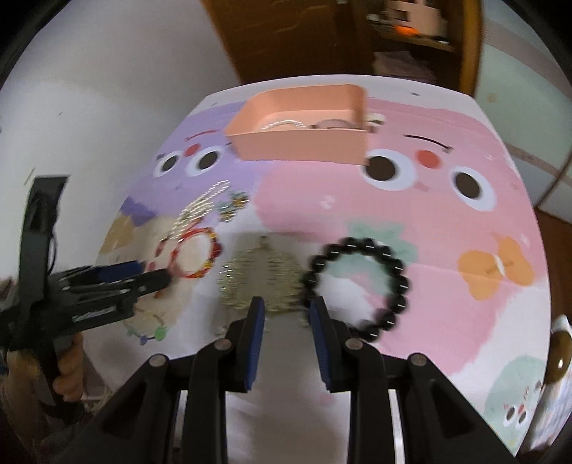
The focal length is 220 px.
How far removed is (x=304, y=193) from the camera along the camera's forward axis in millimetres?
225

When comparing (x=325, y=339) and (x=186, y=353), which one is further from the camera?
(x=186, y=353)

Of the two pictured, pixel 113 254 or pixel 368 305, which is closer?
pixel 368 305

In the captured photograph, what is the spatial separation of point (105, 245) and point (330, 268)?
37.8 cm

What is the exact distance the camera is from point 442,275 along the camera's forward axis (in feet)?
0.50

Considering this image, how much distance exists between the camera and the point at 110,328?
211 mm

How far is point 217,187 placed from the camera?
264 millimetres

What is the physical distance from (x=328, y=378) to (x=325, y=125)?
0.873 ft

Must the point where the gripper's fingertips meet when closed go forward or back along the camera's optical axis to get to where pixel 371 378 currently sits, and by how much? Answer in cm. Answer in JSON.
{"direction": "back", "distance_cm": 7.2}

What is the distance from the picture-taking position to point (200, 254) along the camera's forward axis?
0.22 meters

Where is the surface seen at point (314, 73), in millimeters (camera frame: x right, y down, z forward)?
(180, -1120, 1082)

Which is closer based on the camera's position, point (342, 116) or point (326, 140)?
point (326, 140)

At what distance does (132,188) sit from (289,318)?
39.3 centimetres

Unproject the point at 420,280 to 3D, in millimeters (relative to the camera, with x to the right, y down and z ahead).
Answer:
(112, 29, 157)

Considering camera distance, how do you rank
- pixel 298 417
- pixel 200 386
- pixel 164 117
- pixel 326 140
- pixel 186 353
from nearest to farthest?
pixel 200 386
pixel 298 417
pixel 186 353
pixel 326 140
pixel 164 117

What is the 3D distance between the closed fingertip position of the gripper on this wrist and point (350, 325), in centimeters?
6.1

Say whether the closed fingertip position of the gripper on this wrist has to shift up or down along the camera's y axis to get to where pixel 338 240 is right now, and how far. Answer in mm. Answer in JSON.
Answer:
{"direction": "up", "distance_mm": 42}

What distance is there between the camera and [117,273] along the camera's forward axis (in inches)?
7.24

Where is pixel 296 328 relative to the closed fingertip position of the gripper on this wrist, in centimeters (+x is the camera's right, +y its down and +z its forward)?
(0.7, 2.9, 3.7)

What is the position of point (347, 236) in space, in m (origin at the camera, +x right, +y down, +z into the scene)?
(0.055, -0.009, 0.191)

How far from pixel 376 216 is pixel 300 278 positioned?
9.2cm

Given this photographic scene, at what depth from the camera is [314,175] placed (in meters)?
0.23

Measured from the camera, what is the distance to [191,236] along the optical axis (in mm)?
238

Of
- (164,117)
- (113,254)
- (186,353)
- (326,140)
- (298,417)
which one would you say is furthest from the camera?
(164,117)

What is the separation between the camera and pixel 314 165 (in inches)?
9.49

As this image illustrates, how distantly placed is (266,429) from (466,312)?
0.19 m

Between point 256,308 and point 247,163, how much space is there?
219mm
